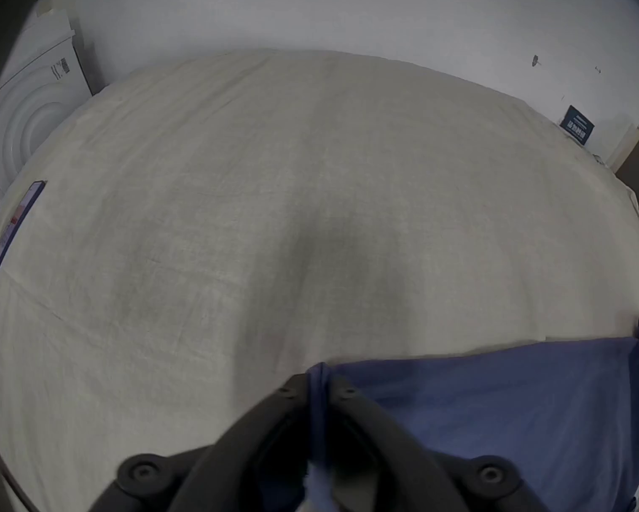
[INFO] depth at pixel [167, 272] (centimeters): 13.3
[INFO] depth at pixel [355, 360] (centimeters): 11.3
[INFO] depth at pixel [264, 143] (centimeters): 20.2
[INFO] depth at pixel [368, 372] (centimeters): 11.0
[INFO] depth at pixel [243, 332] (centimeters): 11.8
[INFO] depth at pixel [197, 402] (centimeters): 9.8
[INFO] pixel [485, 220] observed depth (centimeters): 16.9
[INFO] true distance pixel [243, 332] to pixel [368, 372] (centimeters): 6.9
